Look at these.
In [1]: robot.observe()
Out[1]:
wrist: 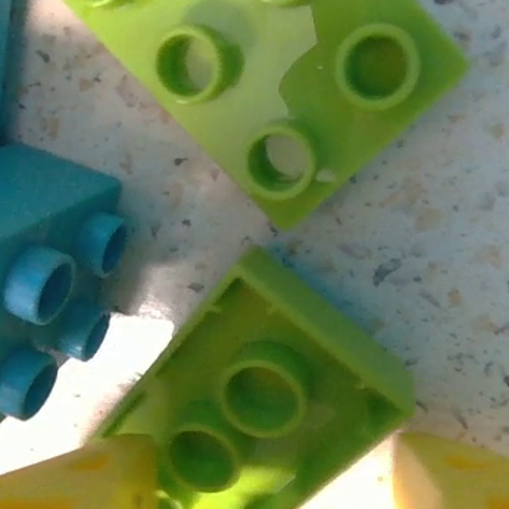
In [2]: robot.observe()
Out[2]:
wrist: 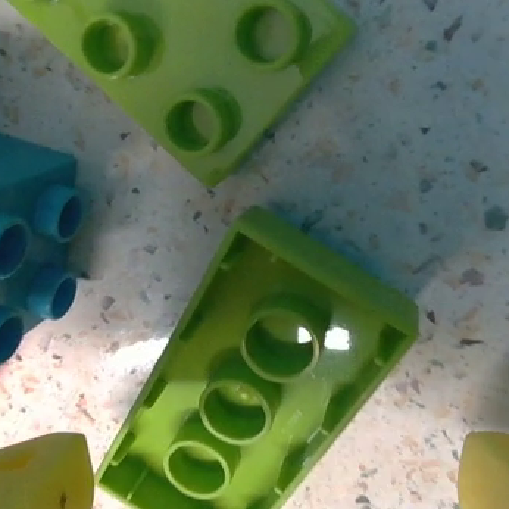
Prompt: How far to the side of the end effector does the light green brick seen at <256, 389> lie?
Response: left by 0.3 cm

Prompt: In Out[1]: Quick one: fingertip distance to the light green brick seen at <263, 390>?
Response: approximately 1.6 cm

